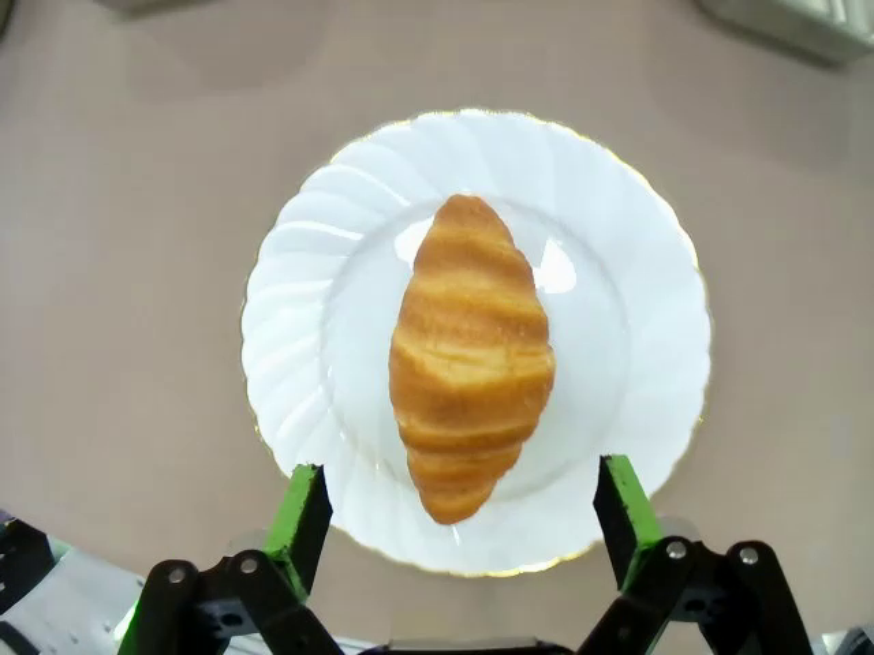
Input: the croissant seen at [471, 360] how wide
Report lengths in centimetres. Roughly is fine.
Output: around 7 cm
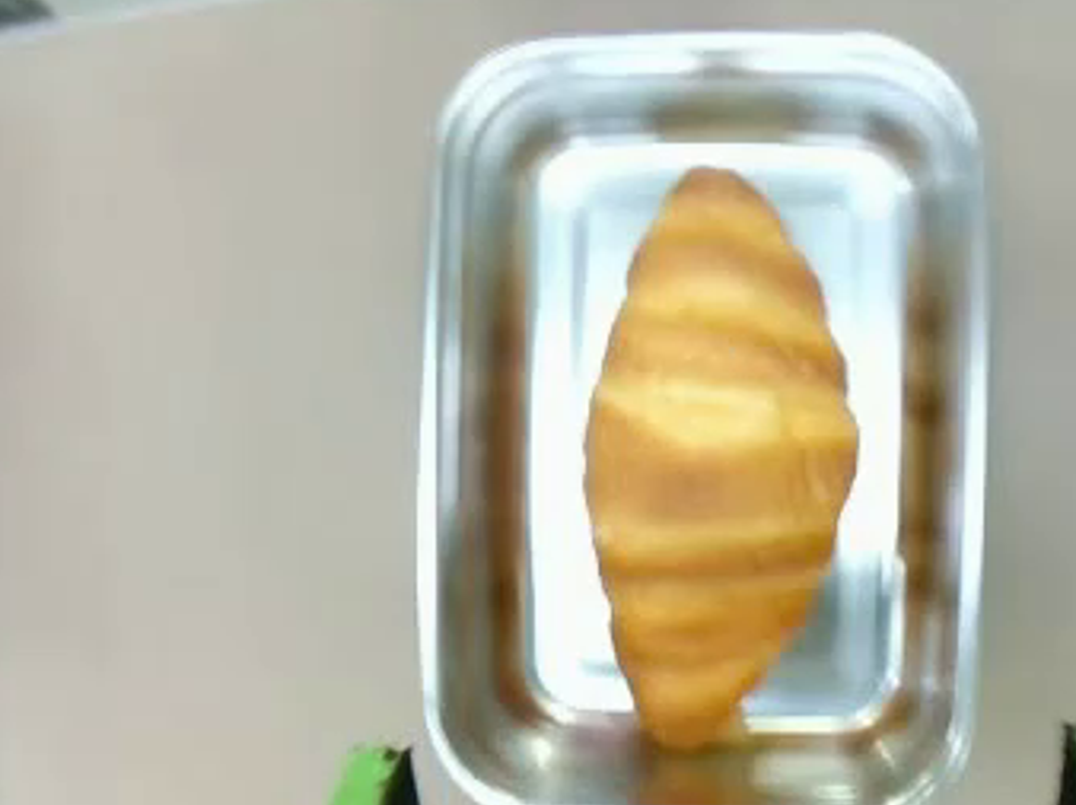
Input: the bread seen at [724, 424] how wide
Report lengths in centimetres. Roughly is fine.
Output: around 6 cm
